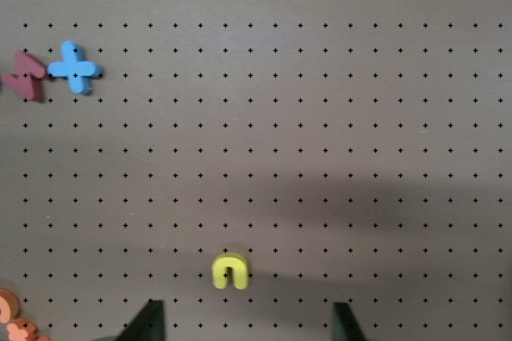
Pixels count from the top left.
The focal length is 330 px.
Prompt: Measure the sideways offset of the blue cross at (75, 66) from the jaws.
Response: 4.3 inches to the left

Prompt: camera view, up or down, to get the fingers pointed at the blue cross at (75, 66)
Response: up

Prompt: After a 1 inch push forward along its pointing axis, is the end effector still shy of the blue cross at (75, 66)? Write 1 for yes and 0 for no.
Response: 1

